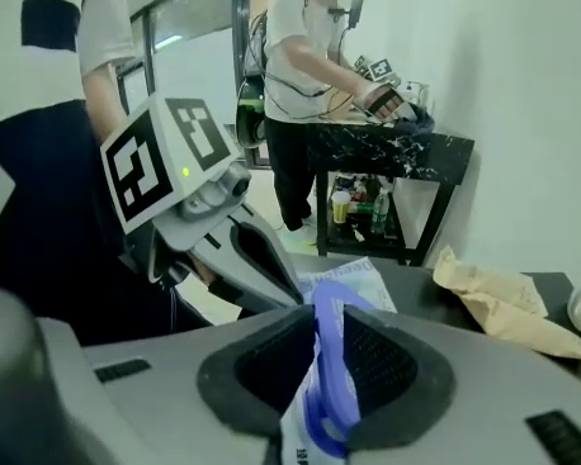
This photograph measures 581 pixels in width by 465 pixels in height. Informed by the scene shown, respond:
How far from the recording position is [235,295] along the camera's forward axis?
0.477ft

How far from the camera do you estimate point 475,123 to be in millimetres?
343

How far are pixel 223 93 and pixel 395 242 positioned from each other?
7.345ft

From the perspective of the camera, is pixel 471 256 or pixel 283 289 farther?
pixel 471 256

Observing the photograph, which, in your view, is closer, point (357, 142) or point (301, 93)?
point (357, 142)

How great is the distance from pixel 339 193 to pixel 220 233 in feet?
2.541

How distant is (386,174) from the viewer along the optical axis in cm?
50.3

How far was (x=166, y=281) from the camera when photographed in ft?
0.550

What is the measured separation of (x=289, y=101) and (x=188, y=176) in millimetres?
850

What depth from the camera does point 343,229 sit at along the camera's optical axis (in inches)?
33.79

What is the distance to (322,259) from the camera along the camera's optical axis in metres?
0.228

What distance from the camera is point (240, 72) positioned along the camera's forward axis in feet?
5.243

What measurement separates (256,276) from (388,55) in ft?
5.159

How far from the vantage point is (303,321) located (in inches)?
3.95

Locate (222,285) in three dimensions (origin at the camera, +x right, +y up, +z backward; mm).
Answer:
(-50, -39, -140)

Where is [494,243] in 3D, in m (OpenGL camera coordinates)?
(0.480, -0.042, -0.302)

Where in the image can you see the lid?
(332, 364)
